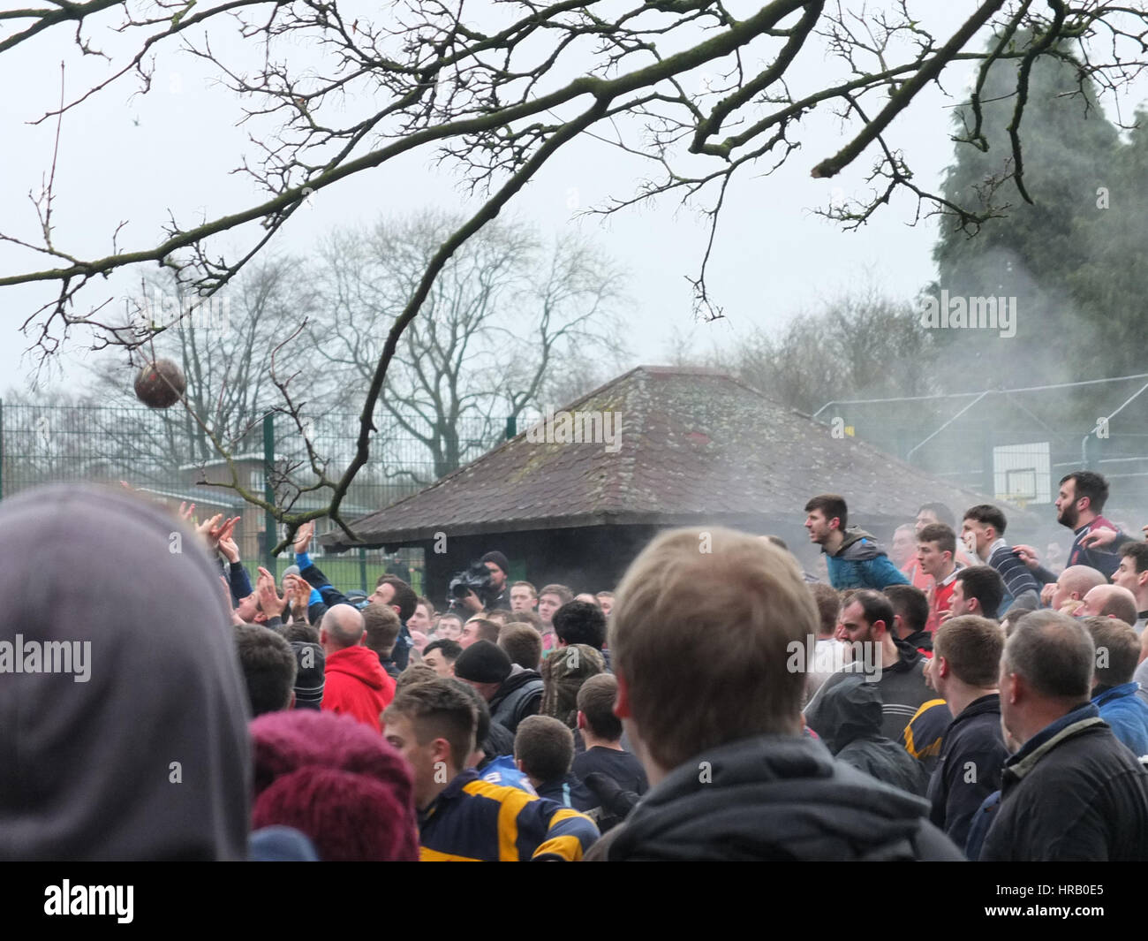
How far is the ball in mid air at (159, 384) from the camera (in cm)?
664.6
